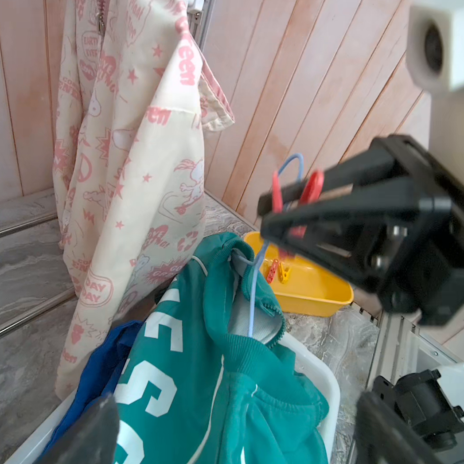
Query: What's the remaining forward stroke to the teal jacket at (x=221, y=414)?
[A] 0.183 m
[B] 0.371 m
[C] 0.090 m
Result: C
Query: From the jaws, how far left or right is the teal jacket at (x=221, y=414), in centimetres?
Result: Left: 1.2 cm
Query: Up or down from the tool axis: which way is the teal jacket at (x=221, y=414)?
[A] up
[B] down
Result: B
